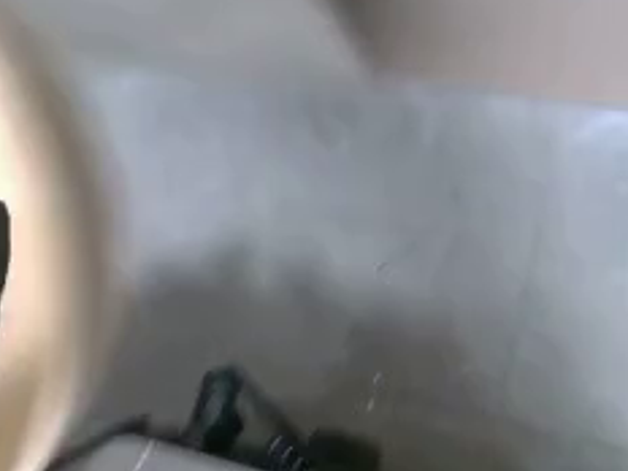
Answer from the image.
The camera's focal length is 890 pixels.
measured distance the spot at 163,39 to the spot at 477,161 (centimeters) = 32
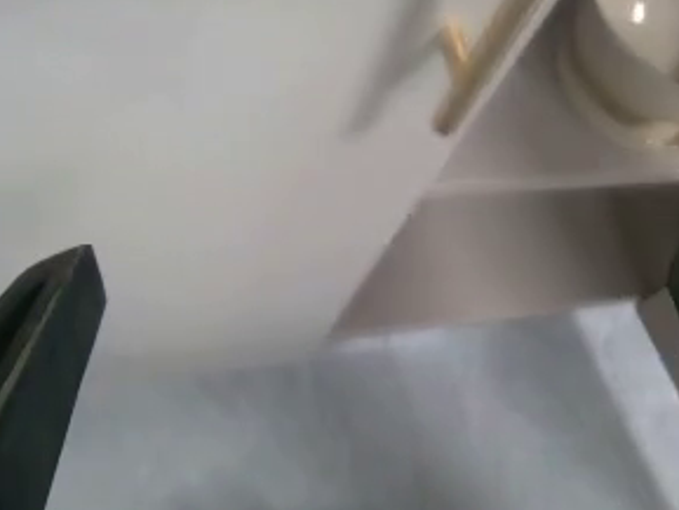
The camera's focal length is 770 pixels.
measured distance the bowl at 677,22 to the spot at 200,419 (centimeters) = 57
